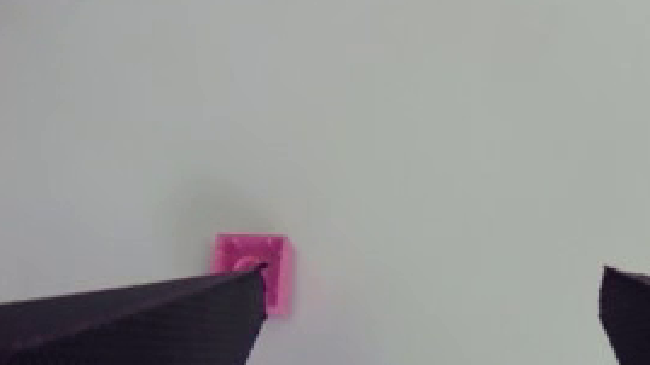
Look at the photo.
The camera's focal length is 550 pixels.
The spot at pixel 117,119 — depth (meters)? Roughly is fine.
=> About 0.31m
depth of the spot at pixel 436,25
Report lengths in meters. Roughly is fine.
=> About 0.29m
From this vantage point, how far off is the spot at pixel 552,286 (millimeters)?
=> About 218mm
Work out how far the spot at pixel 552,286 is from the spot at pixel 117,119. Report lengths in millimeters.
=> About 249mm
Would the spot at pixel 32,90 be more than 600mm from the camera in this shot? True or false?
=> False
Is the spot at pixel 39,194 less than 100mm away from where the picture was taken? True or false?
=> False
